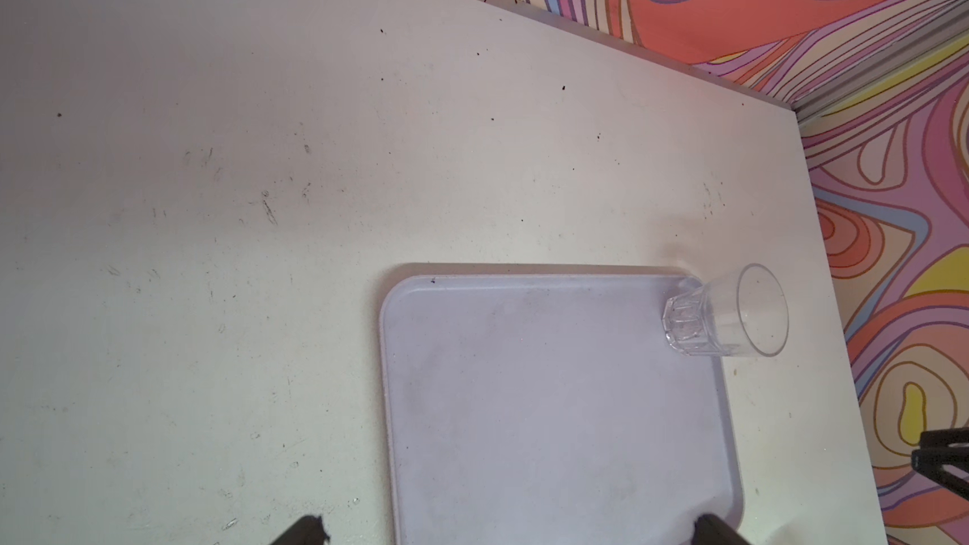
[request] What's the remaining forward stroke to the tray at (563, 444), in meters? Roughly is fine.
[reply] That'd be 0.19 m.
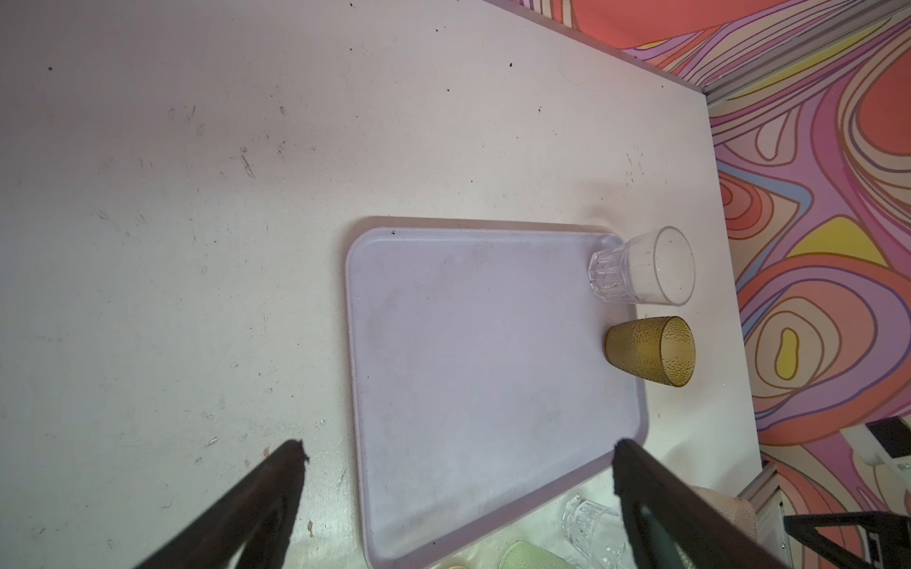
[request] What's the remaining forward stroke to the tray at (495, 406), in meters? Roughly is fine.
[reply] That'd be 0.17 m.
